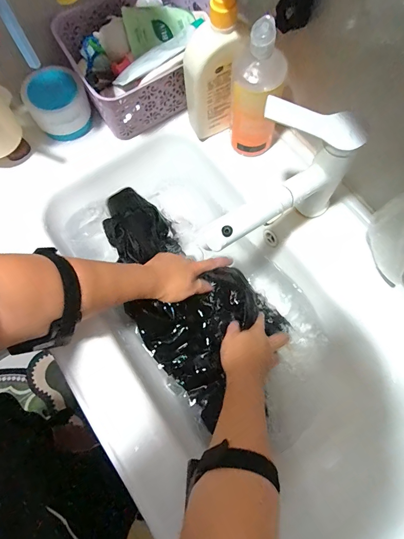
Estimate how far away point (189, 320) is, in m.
0.48
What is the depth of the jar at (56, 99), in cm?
51.6
